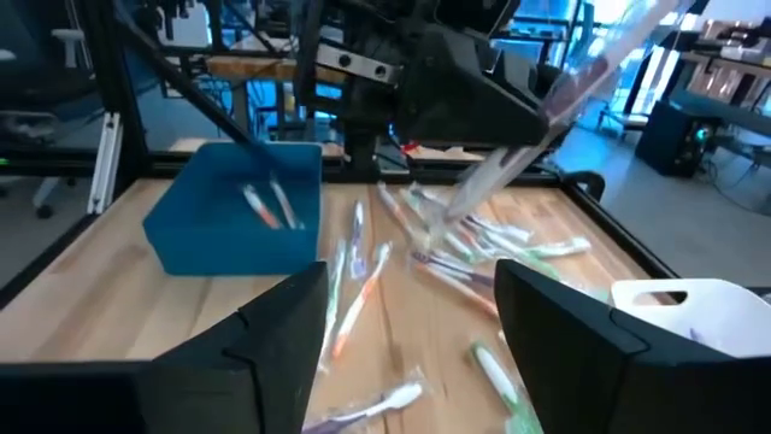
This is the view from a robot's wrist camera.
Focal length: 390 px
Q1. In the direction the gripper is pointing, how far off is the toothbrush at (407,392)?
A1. 15.6 cm

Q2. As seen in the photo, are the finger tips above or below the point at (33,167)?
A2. below

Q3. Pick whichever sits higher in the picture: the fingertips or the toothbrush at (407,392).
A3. the fingertips

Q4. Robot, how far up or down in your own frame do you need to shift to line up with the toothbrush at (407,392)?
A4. 19.6 cm down

